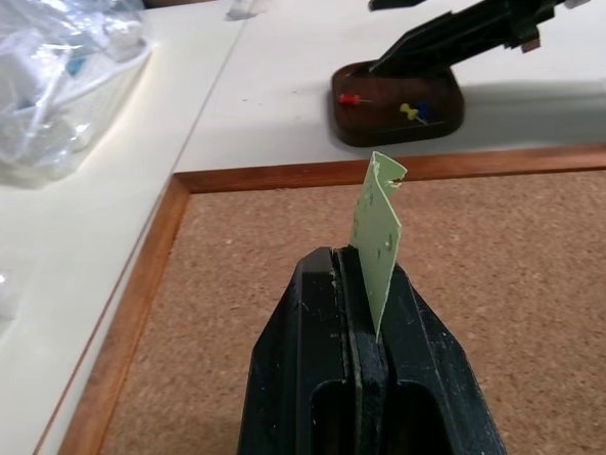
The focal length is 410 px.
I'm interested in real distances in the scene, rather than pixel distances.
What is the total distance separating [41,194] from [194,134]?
131mm

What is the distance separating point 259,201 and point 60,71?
0.693 feet

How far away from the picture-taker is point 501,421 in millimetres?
153

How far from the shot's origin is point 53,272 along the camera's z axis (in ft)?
0.86

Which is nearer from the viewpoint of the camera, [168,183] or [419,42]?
[419,42]

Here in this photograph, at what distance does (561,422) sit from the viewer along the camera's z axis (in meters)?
0.15

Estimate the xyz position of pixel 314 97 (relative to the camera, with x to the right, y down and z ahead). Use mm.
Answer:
(9, -108, 333)

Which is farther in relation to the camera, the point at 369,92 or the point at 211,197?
the point at 369,92

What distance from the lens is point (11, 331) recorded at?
237 mm

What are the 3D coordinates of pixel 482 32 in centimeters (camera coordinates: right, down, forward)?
(10.7, -11.7, 23.7)

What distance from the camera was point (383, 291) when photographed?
68mm

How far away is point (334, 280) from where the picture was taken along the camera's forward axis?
0.07 meters

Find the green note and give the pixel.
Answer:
[377,231]

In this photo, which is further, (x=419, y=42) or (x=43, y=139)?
(x=43, y=139)

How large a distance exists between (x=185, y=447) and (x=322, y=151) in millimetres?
198

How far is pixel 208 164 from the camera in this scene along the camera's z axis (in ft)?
0.99

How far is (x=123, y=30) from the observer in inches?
15.50

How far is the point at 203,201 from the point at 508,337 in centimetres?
19.1
